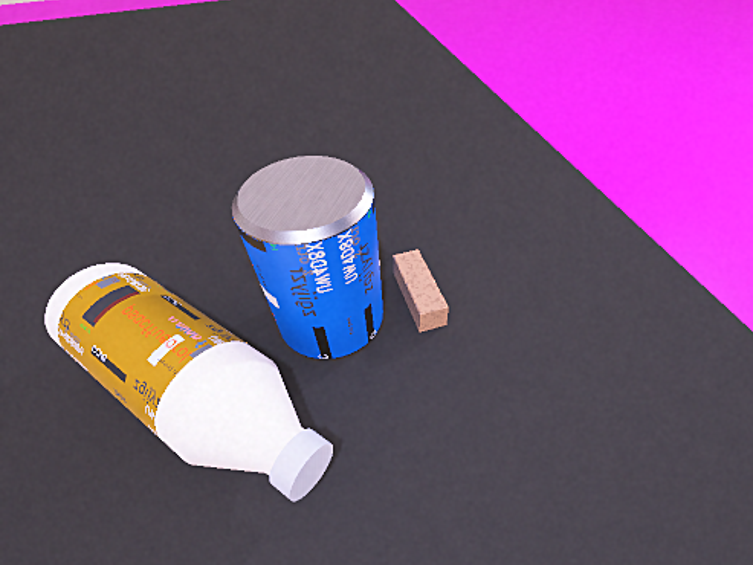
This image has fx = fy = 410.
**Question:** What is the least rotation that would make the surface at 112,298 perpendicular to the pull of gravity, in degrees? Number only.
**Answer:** 5

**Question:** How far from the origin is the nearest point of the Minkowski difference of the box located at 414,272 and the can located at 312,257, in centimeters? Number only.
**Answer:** 1.8

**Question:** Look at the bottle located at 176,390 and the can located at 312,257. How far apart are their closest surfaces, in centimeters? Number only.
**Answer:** 2.3

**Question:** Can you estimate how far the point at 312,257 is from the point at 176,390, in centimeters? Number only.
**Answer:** 9.0

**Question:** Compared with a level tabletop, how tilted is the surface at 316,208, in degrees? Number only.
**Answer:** 0

